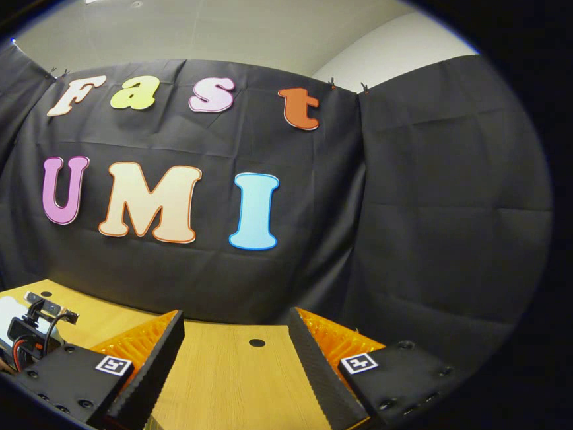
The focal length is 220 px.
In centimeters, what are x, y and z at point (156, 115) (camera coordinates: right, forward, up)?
(-48.8, 64.0, 46.5)

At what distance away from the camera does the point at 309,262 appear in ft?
2.73

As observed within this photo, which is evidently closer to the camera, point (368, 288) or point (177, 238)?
point (177, 238)

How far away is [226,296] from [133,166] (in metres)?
0.64

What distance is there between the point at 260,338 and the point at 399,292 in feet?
1.76

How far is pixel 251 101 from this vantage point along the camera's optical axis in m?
0.78

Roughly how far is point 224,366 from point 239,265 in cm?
39.5

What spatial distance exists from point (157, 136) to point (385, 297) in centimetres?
111.0

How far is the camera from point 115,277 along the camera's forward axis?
0.54 metres

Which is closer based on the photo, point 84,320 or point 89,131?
point 84,320

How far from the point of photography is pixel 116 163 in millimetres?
562

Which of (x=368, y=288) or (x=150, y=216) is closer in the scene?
(x=150, y=216)

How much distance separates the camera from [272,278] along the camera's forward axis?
0.75m

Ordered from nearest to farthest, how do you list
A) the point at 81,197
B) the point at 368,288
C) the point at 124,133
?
the point at 81,197, the point at 124,133, the point at 368,288

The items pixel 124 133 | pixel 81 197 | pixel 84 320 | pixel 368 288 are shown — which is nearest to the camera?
pixel 84 320

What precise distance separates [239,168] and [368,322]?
855mm

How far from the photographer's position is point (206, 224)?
26.63 inches

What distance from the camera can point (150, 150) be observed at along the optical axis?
622 mm

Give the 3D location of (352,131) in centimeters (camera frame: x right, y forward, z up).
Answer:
(34.9, 94.4, 45.6)

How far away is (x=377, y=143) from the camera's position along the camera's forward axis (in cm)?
88.7

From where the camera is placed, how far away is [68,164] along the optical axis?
1.512 feet

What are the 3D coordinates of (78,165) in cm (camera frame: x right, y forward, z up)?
(-74.9, 47.8, 22.4)

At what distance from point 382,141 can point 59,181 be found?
1.40 meters
